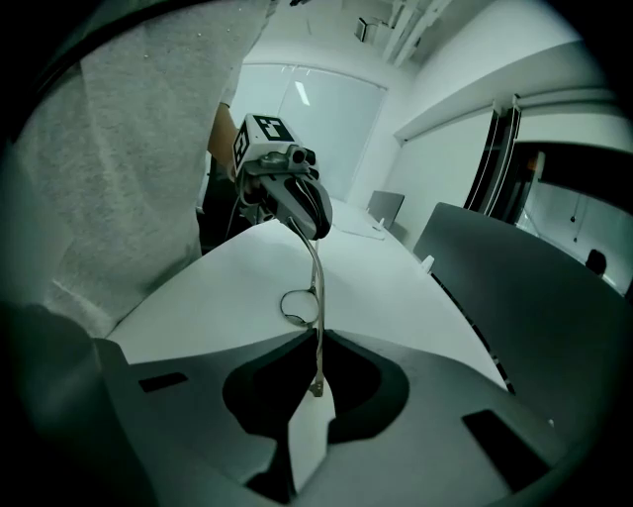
Operator: Based on this photo, what's the distance between the spot at x=420, y=189 and the spot at x=356, y=346?
A: 1.35 m
B: 2.11 m
Robot: A
Operator: how far away is the spot at x=450, y=184 from the camera in this shot
A: 0.37 m
B: 1.29 m
C: 0.20 m
D: 0.69 m
Robot: D
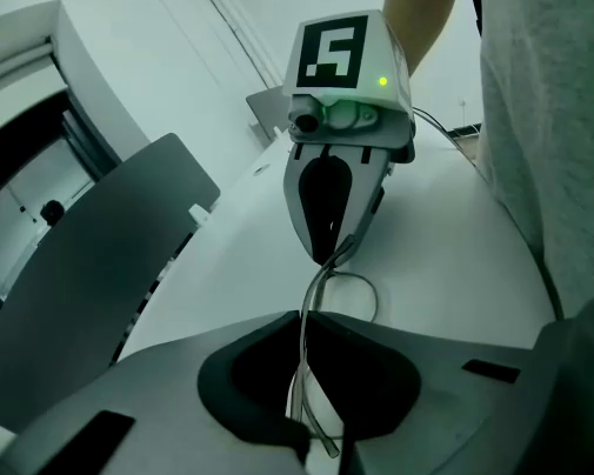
Operator: Based on this photo, what's the distance between the spot at x=346, y=113 and the spot at x=185, y=165?
A: 0.93 m
B: 0.50 m
Robot: B
Operator: how far away is the spot at x=185, y=165 from the camera in this shot
A: 0.30 m
B: 0.14 m
C: 0.44 m
D: 0.20 m
Robot: C
